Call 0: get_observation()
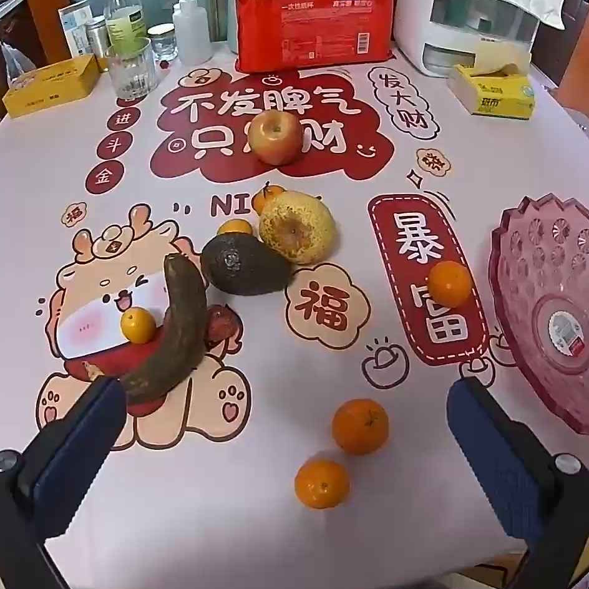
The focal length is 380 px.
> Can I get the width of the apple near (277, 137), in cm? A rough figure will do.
About 7 cm.
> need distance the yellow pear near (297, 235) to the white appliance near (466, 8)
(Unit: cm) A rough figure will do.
About 53 cm.
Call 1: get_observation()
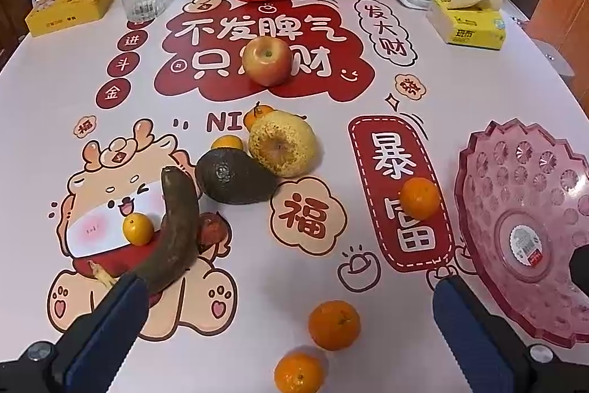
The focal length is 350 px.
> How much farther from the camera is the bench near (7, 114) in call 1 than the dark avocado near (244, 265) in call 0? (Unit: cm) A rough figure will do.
9 cm.
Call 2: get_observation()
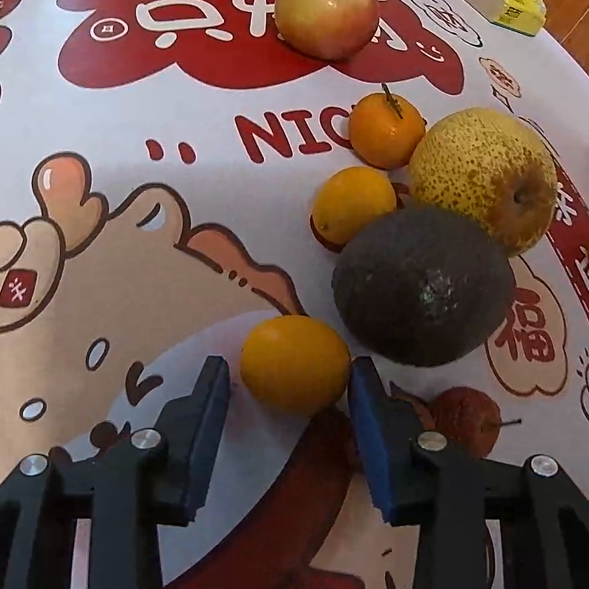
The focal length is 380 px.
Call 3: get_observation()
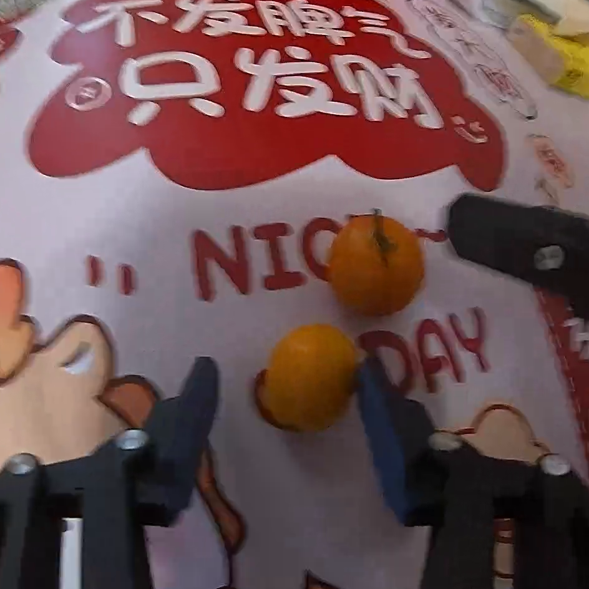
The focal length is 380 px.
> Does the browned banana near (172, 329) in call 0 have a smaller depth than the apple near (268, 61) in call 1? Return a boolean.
True
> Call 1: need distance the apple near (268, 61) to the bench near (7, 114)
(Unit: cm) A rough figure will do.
About 44 cm.
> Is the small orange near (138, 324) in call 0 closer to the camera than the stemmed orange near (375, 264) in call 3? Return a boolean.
False
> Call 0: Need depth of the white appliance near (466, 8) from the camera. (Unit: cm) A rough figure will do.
About 48 cm.
